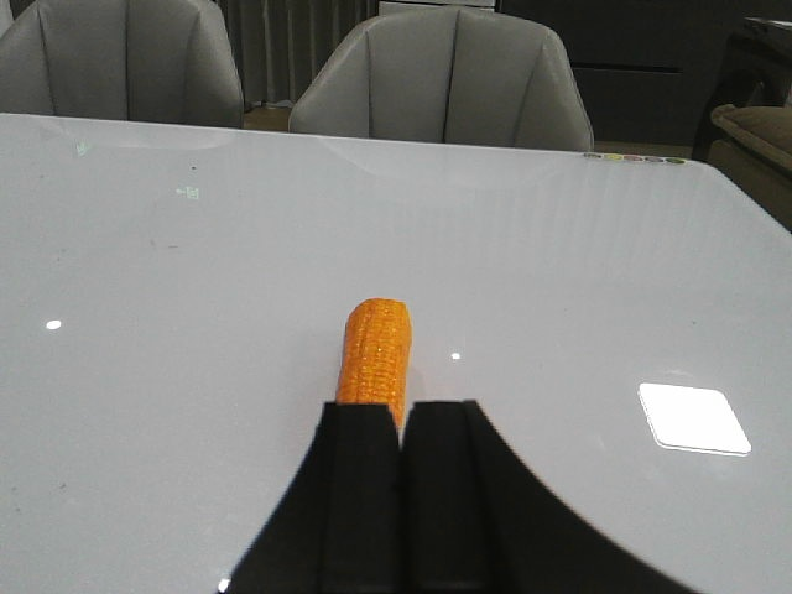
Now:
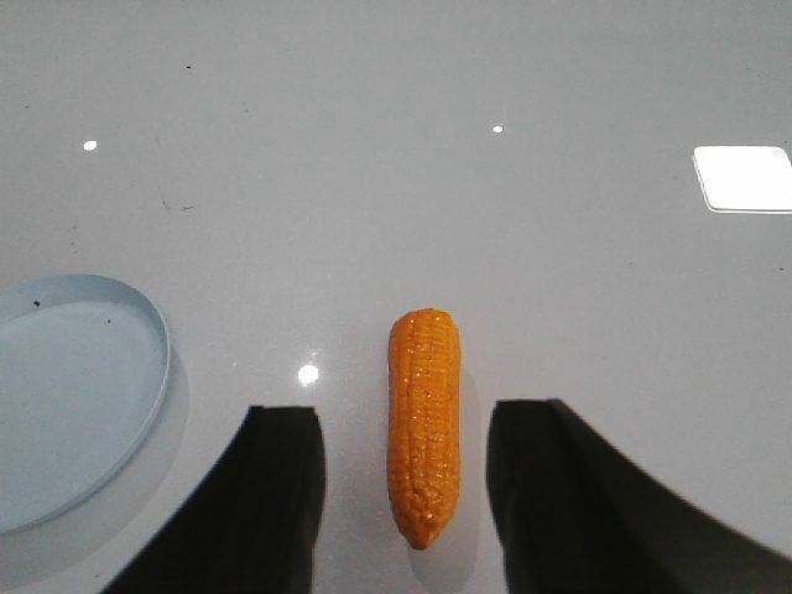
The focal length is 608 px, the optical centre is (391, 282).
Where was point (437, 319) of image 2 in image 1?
[394, 303]
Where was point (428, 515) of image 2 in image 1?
hidden
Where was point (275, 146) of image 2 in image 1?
[260, 217]
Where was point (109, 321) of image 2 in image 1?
[79, 311]
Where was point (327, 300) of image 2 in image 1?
[291, 312]
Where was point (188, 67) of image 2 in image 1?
[193, 168]
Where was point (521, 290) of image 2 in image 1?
[471, 318]
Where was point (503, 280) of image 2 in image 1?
[454, 311]
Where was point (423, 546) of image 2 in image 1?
hidden
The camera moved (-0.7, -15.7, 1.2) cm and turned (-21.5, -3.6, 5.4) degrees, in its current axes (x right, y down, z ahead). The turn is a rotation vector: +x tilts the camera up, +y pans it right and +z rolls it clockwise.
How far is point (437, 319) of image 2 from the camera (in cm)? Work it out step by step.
Same point in image 1: (394, 303)
Lens distortion: small
With the camera's turn undone = (394, 303) rotated by (21.5, 3.6, -5.4) degrees = (425, 64)
Disparity in y = 64 − 319 = -255 px
Pixels from centre = 64 − 282 = -218 px
Depth = (focal length × move down − pixels from centre × move ahead) ÷ disparity = (608 × (-15.7) − (-218) × 1.2) ÷ (-255) = (-9545.6 − (-261.6)) ÷ (-255) = -9284 ÷ (-255) = 36.4 cm
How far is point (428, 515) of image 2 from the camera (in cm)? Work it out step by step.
Same point in image 1: hidden, so can't triangulate
Estimated depth ≈ 29.0 cm
